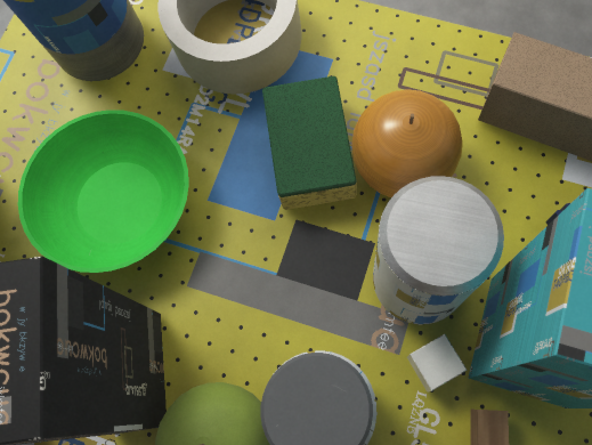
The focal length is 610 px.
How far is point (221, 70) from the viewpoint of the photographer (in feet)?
1.496

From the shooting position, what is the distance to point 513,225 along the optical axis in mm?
437

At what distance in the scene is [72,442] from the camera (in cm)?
42.2

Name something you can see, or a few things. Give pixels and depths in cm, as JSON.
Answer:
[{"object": "box", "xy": [575, 103], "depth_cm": 40.1}, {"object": "jar", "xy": [318, 411], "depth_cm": 31.1}]

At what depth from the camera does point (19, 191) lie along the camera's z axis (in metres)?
0.443

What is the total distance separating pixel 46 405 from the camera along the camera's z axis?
26.1 cm

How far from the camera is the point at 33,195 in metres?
0.450

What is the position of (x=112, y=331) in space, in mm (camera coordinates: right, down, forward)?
(-102, 61, 346)

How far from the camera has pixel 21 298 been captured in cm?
27.2

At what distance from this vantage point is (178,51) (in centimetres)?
46.2

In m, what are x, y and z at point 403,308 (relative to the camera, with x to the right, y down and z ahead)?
(0.068, 0.054, 0.379)
